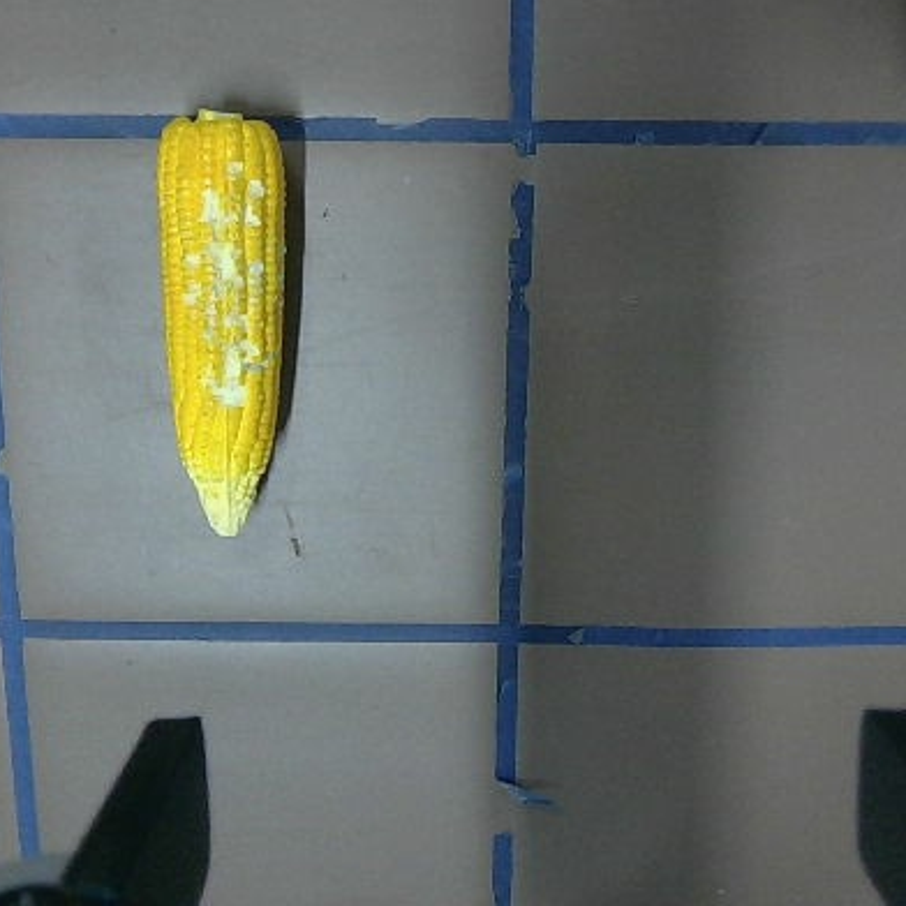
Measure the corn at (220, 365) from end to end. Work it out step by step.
Actual size ≈ 18.5 cm
Endpoints: (220, 114), (220, 532)
Size in pixels = 532 − 114 = 418 px
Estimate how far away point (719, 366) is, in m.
0.494
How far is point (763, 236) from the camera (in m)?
0.478
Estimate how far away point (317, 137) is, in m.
0.467
